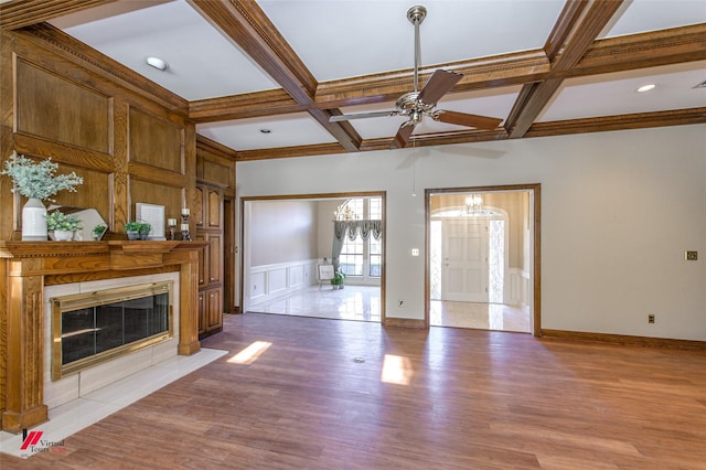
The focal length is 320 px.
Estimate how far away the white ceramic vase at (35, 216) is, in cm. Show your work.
Edges: (34, 198), (34, 240)
Physical size ≈ 32.1 cm
Size in pixels = 240 - 198 = 42 px
Depth = focal length × physical size / size in pixels = 320 × 32.1 / 42 = 244.6 cm
